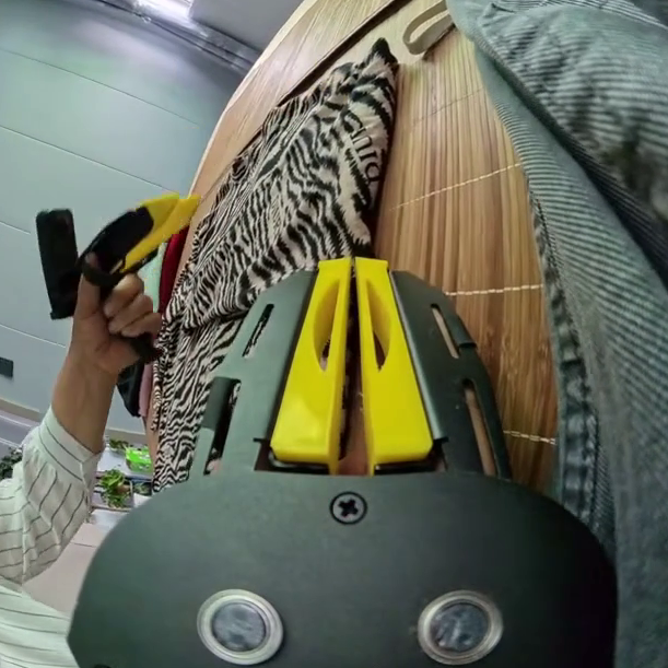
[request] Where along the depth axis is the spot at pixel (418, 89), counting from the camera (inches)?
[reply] 6 in
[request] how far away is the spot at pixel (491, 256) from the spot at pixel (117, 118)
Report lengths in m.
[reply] 2.31 m
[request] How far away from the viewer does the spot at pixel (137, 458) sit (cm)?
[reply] 344 cm
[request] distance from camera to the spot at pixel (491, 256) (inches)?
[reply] 4 in
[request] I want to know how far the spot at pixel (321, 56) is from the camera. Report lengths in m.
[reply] 0.30 m
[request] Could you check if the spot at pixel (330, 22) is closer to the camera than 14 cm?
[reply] No
